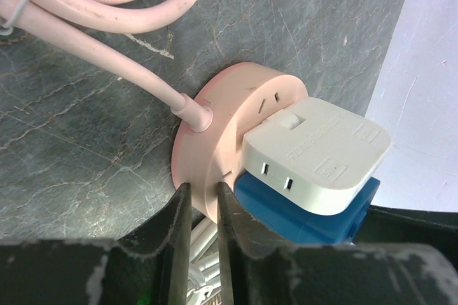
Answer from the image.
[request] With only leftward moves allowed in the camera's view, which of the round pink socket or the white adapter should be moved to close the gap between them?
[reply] the white adapter
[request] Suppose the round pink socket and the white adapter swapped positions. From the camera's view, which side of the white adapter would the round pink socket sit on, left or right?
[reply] right
